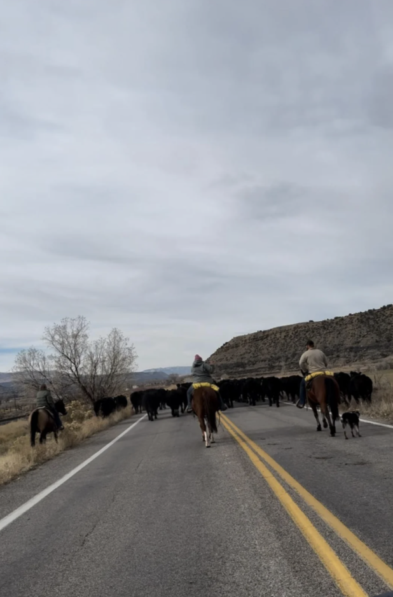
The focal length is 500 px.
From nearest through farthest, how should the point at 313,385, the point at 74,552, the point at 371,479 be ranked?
the point at 74,552, the point at 371,479, the point at 313,385

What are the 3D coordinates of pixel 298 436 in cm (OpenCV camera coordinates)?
(236, 320, 1164)

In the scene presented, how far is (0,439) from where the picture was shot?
104ft

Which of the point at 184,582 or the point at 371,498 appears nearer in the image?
the point at 184,582

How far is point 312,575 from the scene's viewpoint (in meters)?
3.83

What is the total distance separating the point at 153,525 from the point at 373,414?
11.8 m

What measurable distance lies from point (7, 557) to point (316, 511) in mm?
3243

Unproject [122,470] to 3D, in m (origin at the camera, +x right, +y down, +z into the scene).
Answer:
(-1.43, 3.30, 9.70)

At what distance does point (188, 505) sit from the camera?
640cm

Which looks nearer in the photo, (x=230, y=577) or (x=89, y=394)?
(x=230, y=577)

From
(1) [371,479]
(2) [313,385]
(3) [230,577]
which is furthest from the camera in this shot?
(2) [313,385]

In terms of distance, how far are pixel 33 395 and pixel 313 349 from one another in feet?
127

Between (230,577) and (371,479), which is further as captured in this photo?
(371,479)

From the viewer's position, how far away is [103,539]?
5348 mm

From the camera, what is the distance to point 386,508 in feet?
17.7

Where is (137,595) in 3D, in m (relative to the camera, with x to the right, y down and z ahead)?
(-0.45, 2.27, 3.84)

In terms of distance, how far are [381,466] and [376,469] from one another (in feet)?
0.83

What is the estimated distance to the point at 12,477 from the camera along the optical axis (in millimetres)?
10641

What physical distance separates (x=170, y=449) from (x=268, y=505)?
6.40 m

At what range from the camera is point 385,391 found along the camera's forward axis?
21812mm

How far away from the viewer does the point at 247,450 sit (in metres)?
10.1

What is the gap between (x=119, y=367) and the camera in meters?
45.8

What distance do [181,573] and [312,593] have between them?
3.77 ft
